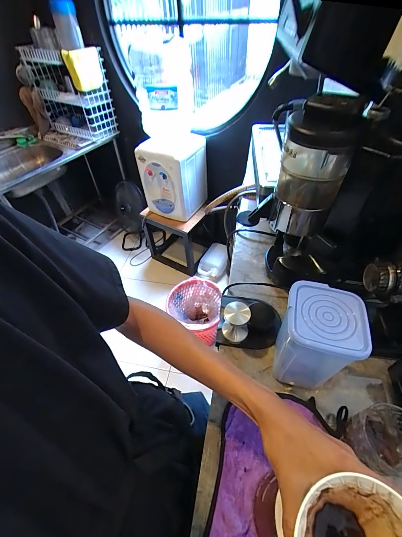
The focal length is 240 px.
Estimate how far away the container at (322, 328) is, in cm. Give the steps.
Edges: (314, 282), (314, 389)
True span ≈ 18.0 cm
Span in the image = 389 − 282 = 107 px
Depth = focal length × true span / span in the image = 240 × 18.0 / 107 = 40.4 cm
